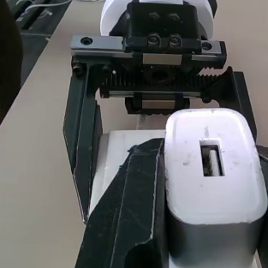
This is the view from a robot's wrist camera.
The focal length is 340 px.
Looking through the camera, the white charger near [213, 172] is about 78 millimetres away.
Of pixel [102, 152] and pixel [203, 212], nearest the camera position is pixel [203, 212].
The range from the camera to pixel [221, 90] is 168 millimetres.
The range from the camera to pixel [180, 121] is 93 millimetres.
In this photo, of pixel [133, 177] and pixel [109, 93], the more distant one is pixel [109, 93].
The white charger near [213, 172] lies at a distance from pixel [102, 152] of about 71 millimetres.
